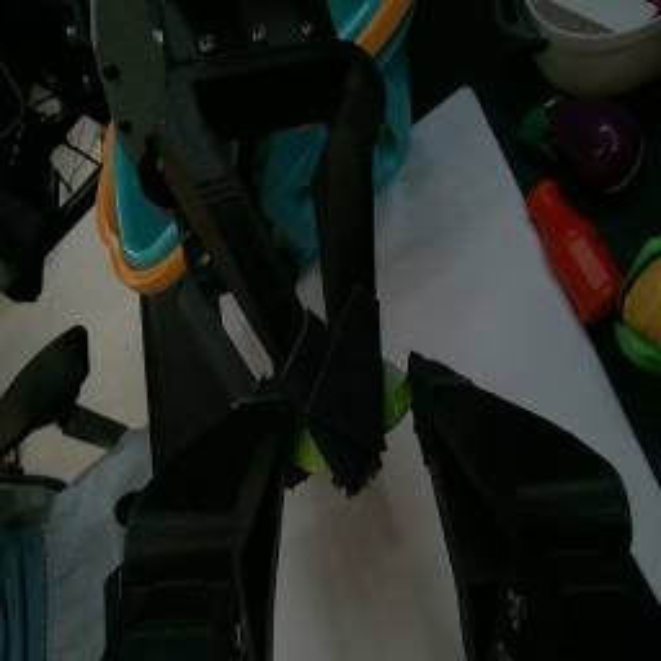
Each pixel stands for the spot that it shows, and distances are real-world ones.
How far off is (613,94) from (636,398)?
0.169m

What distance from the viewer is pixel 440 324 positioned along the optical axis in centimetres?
32.5

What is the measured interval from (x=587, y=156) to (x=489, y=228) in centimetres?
7.6

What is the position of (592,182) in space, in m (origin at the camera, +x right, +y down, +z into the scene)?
(0.183, -0.077, 0.282)

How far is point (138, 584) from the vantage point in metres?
0.071

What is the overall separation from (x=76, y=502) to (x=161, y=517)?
2.038 feet

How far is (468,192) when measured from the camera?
0.344 meters

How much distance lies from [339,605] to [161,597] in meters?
0.263

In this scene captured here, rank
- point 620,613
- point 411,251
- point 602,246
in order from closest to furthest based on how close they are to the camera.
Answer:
1. point 620,613
2. point 602,246
3. point 411,251

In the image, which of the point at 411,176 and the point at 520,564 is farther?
the point at 411,176

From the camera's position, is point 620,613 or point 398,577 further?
point 398,577

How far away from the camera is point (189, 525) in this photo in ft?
0.235

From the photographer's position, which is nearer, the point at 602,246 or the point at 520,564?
the point at 520,564

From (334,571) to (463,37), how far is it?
0.382 m

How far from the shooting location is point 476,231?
0.332 meters

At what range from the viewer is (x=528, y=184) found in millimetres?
322

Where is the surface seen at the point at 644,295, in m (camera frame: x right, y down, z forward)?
(0.171, -0.013, 0.220)

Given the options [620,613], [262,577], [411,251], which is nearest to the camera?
[620,613]

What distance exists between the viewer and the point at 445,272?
335mm

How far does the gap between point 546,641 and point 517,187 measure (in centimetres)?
31.0

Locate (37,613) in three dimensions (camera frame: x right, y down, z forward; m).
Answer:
(-0.374, 0.271, 0.509)

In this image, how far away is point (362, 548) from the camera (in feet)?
1.001

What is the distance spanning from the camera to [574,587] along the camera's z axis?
68 mm
